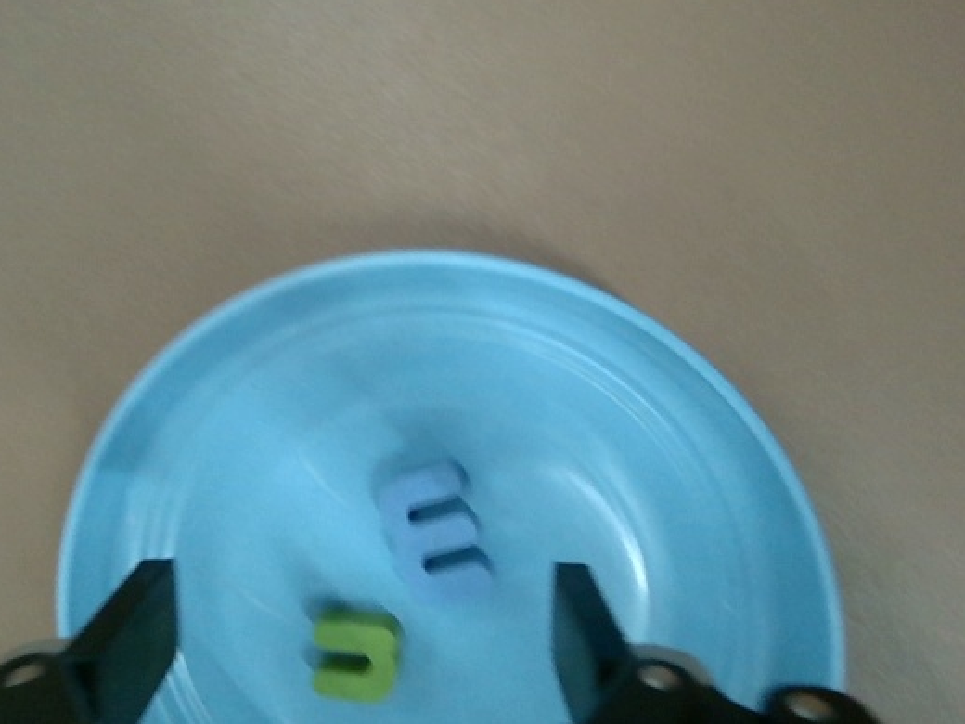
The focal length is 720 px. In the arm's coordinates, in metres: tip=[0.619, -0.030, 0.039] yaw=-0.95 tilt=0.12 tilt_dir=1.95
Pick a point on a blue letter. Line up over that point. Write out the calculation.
Blue letter: pixel (431, 528)
Spot straight below the gripper: (386, 554)
Gap right in the image ≈ 0.014 m
Gap up in the image ≈ 0.009 m
Image right, in the arm's axes = (cos(yaw), sin(yaw)) = (cos(-0.95), sin(-0.95)) = (0.582, -0.813)
Image up, in the arm's axes = (-sin(yaw), cos(yaw)) = (0.813, 0.582)
Move = gap right × image right + gap up × image up = 0.014 × (0.582, -0.813) + 0.009 × (0.813, 0.582) = (0.015, -0.006) m
Target = tip + move = (0.619, -0.030) + (0.015, -0.006) = (0.634, -0.036) m
Distance to move = √(0.015² + (-0.006)²) = 0.016 m
Lined up already (within 0.02 m)? 0.016 < 0.02, so yes
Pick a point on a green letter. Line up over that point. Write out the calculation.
Green letter: pixel (357, 650)
Spot straight below the gripper: (386, 554)
Gap right in the image ≈ -0.008 m
Gap up in the image ≈ -0.027 m
Image right, in the arm's axes = (cos(yaw), sin(yaw)) = (cos(-0.95), sin(-0.95)) = (0.582, -0.813)
Image up, in the arm's axes = (-sin(yaw), cos(yaw)) = (0.813, 0.582)
Move = gap right × image right + gap up × image up = -0.008 × (0.582, -0.813) + (-0.027) × (0.813, 0.582) = (-0.027, -0.009) m
Target = tip + move = (0.619, -0.030) + (-0.027, -0.009) = (0.592, -0.039) m
Distance to move = √((-0.027)² + (-0.009)²) = 0.028 m
Lined up already (within 0.02 m)? 0.028 ≥ 0.02, so no
